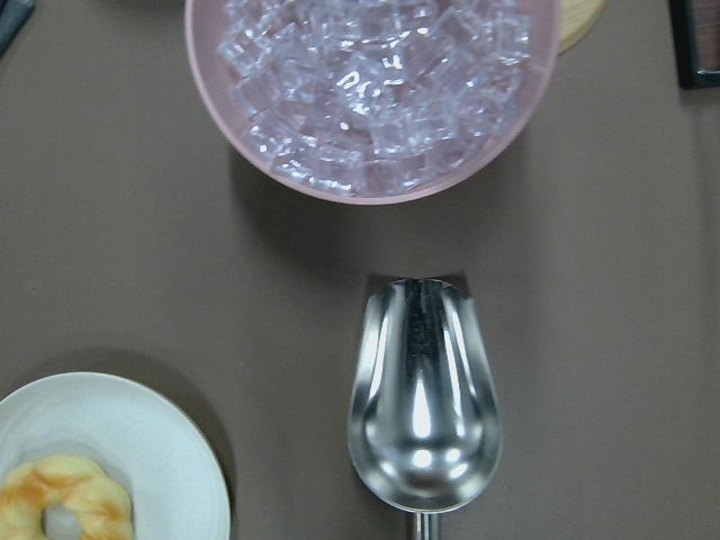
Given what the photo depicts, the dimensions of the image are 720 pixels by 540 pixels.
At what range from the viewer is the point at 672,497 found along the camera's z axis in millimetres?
359

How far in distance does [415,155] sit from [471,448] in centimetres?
18.8

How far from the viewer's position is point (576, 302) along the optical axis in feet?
1.18

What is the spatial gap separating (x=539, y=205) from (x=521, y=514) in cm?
21.8

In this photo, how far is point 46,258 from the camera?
387mm

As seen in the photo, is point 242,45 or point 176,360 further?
point 176,360

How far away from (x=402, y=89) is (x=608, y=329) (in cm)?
21.5

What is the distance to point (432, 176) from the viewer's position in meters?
0.29

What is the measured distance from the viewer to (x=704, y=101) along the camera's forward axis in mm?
353

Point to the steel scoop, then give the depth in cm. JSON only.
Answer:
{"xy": [423, 395], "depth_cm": 34.0}

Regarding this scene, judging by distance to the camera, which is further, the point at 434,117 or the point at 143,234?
the point at 143,234

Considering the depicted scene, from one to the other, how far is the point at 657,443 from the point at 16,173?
502mm

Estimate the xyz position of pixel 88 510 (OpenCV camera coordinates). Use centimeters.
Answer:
(-18.9, 16.8, 35.9)

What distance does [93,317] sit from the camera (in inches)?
15.16

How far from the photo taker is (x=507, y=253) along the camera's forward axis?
14.32 inches

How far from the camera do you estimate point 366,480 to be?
0.33 meters

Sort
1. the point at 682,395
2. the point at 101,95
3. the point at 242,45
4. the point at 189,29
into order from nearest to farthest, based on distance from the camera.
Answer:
1. the point at 189,29
2. the point at 242,45
3. the point at 682,395
4. the point at 101,95

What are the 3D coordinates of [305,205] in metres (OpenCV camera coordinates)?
(-0.040, -0.045, 0.373)
